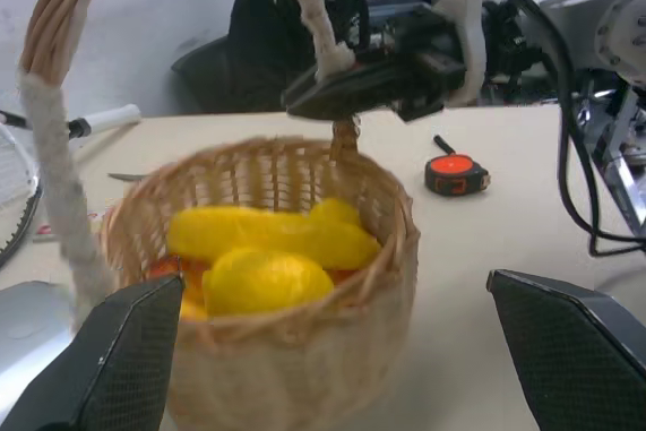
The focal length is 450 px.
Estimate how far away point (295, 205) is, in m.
0.370
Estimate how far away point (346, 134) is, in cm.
30.8
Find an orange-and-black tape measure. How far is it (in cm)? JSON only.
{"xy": [453, 173], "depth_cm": 47.9}
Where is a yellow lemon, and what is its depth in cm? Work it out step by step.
Pixel: (249, 281)
Endpoints: (204, 283), (328, 276)
Size in pixels = √((328 − 204)² + (283 − 276)²) = 124 px
Real size ≈ 7.8 cm
Depth = focal length × real size / size in pixels = 450 × 7.8 / 124 = 28.3 cm
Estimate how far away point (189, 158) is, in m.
0.343
